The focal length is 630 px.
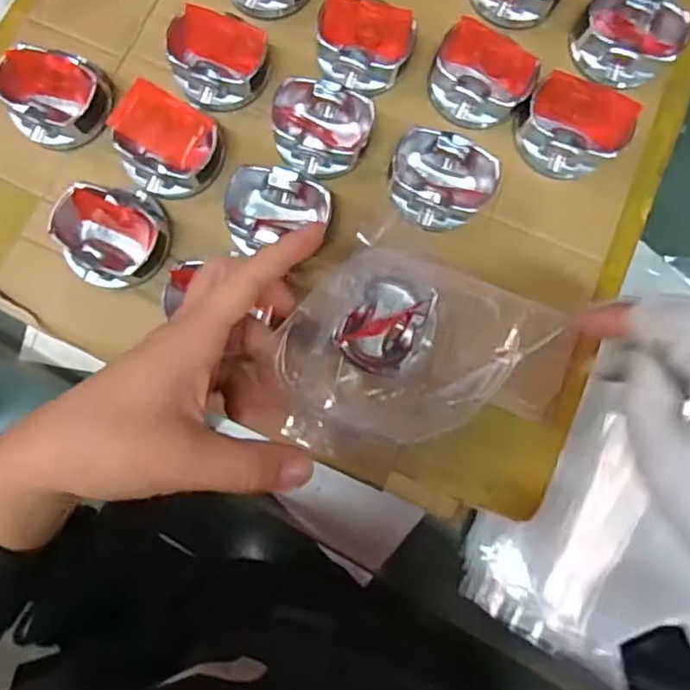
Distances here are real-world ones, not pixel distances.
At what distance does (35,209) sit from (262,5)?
225 millimetres

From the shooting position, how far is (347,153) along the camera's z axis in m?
0.416

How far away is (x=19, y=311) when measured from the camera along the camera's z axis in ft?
1.442

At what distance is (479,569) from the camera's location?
49.6 cm

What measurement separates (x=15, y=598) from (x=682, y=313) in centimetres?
29.8

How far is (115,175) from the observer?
1.466ft

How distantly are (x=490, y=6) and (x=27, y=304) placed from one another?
1.329 ft

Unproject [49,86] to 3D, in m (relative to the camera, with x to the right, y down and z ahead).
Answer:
(-0.221, -0.193, 0.431)

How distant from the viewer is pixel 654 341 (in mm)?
257

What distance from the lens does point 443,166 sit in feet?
1.435

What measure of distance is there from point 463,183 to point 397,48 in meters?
0.112

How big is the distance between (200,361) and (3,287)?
0.237 metres

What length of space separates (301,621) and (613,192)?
35.3cm

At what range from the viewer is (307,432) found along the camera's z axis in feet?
1.460

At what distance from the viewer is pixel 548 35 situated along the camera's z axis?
1.562 feet

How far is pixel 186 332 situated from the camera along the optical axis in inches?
10.95

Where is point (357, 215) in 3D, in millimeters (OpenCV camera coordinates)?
(8, -100, 461)

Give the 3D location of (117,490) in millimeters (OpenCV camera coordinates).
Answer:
(-97, 57, 278)
